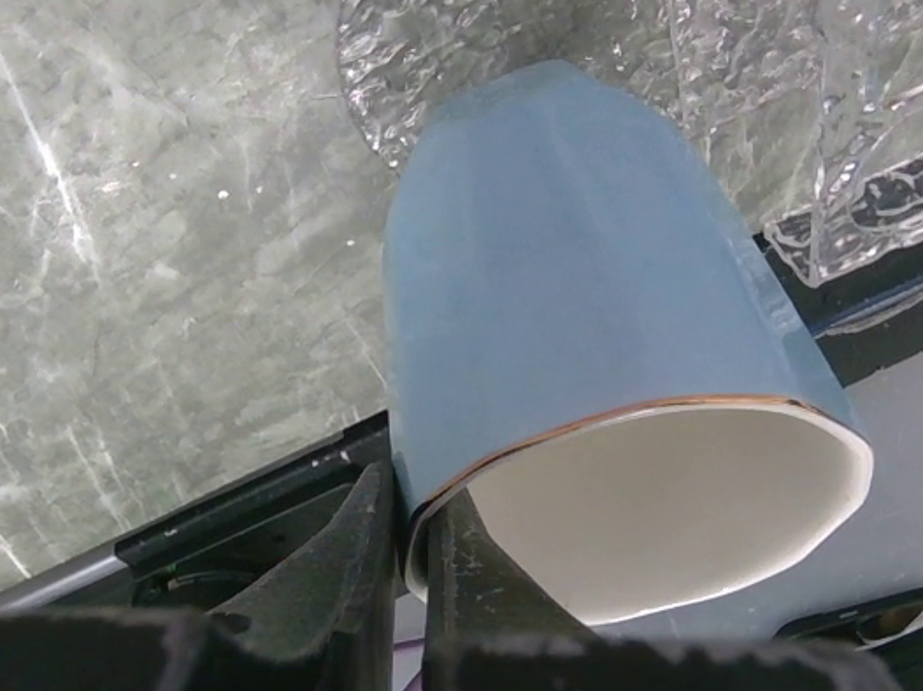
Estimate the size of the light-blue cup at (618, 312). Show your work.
Physical size ≈ 11.3 cm
Edges: (597, 83), (647, 612)
Size in the image = √((647 − 597)² + (612 − 83)²) = 531 px
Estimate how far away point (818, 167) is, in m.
0.284
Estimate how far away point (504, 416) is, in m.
0.111
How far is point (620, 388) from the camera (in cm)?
10.6
